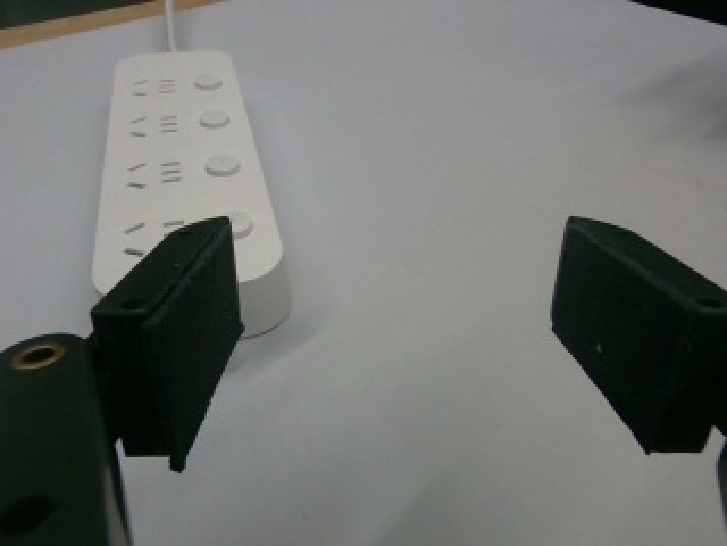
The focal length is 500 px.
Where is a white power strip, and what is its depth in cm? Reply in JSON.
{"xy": [180, 167], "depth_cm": 21.8}
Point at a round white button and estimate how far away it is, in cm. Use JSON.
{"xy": [207, 83], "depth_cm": 27.1}
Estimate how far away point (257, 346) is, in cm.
19.4
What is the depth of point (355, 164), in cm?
28.6
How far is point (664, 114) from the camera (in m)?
0.353
